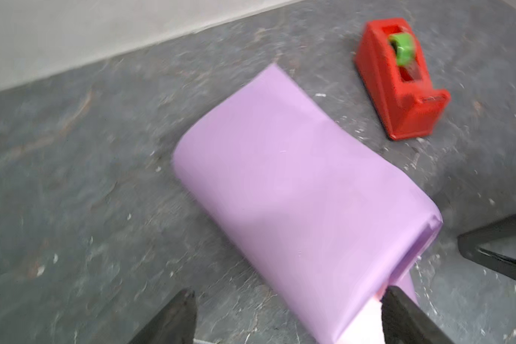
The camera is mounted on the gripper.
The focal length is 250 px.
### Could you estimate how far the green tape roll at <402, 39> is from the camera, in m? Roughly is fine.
~0.32 meters

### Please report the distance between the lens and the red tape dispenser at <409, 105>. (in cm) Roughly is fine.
~29 centimeters

